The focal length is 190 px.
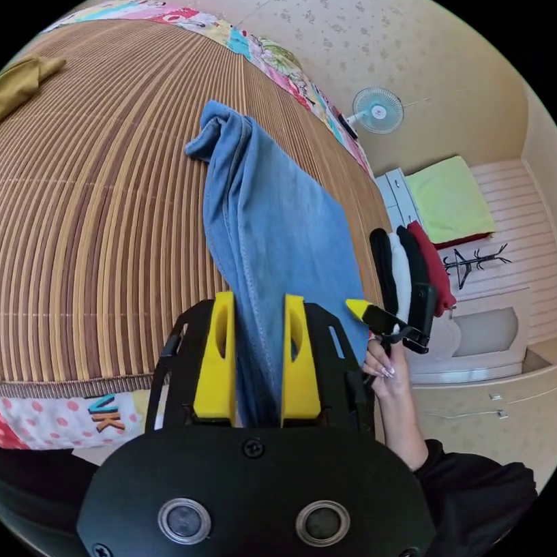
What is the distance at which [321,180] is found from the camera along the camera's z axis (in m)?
0.453

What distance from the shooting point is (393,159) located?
1.728 metres

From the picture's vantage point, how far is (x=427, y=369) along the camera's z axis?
185.3cm

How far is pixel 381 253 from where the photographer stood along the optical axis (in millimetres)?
663

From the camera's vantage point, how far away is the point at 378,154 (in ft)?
5.510

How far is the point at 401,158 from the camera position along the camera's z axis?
169.2 centimetres

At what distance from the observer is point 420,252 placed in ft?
2.117

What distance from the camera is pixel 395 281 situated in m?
0.659
